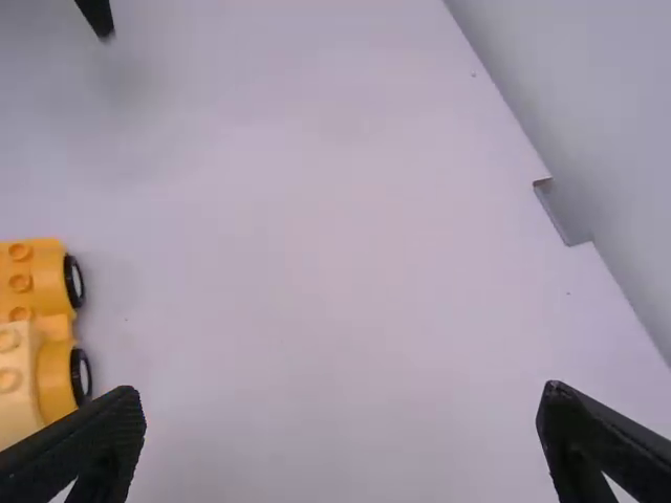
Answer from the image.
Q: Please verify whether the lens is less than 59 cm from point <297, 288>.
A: yes
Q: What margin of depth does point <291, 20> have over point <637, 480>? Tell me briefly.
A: Approximately 29 cm.
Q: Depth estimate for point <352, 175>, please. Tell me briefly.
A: 31 cm, roughly.
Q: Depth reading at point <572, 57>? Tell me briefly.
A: Looks like 36 cm.
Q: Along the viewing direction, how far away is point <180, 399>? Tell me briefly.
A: Its depth is about 21 cm.
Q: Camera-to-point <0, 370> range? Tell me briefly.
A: 16 cm or so.
